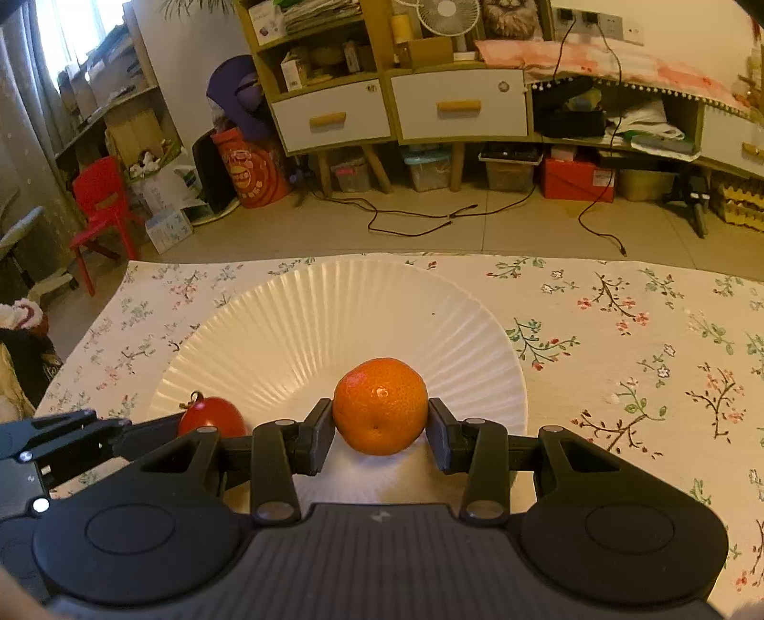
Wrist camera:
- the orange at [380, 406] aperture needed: 0.04 m
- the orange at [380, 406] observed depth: 0.13 m
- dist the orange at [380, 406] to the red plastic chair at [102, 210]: 1.69 m
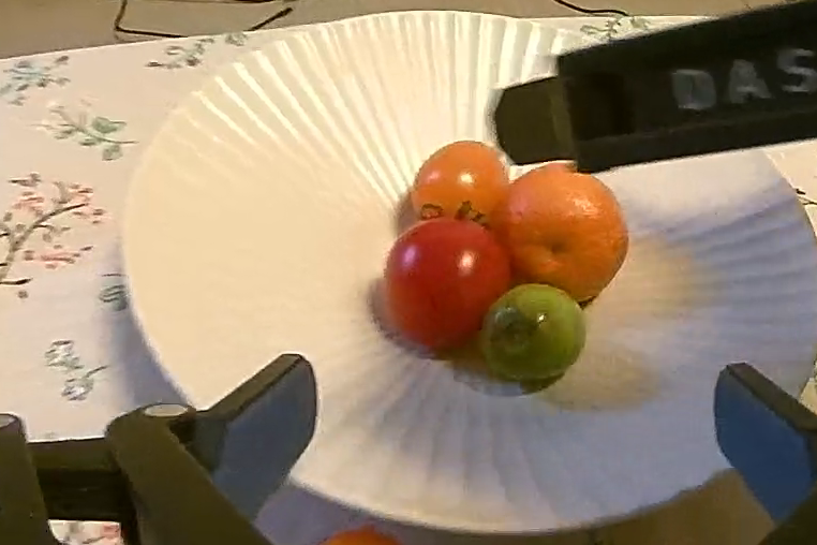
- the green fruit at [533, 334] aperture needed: 0.03 m
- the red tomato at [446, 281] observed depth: 0.22 m
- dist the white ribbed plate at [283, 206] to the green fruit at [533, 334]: 0.09 m
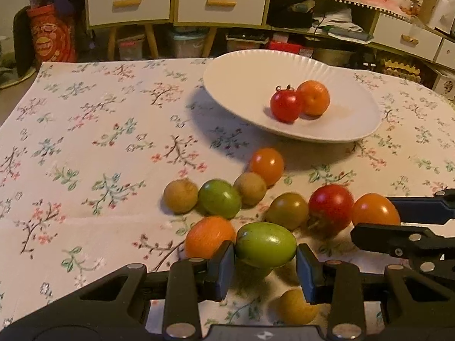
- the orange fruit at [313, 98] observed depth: 0.31 m
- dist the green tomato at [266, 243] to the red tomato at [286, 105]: 0.19 m
